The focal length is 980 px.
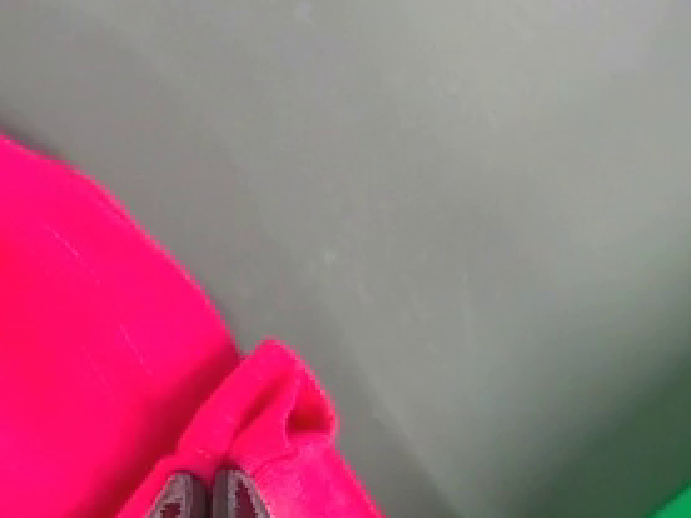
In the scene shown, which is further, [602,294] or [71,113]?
[602,294]

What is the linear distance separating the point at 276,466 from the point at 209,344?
0.023 metres

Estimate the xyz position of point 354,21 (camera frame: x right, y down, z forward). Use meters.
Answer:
(0.001, -0.040, 0.173)

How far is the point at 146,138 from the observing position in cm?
16.7

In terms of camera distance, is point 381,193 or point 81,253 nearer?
point 81,253

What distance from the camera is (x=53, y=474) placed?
156 millimetres

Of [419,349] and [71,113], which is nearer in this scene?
[71,113]

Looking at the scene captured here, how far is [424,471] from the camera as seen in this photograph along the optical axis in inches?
7.56

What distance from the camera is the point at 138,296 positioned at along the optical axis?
156mm

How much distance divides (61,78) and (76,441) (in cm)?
6.0

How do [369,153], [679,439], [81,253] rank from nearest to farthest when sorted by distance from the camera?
[81,253] → [369,153] → [679,439]

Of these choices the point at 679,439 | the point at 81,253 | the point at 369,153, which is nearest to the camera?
the point at 81,253

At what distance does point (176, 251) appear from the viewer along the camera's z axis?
17.2cm

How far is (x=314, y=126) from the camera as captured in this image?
0.573ft

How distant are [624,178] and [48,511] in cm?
12.0

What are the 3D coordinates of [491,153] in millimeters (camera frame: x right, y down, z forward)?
(26, -19, 184)

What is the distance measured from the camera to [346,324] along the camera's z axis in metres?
0.183

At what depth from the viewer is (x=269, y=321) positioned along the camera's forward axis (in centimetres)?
17.9

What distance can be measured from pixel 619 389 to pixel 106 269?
0.345 ft

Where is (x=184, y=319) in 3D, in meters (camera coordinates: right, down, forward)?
(-0.027, 0.010, 0.160)

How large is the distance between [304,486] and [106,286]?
0.162 ft

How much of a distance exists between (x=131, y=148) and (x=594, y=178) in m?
0.085

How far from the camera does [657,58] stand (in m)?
0.188
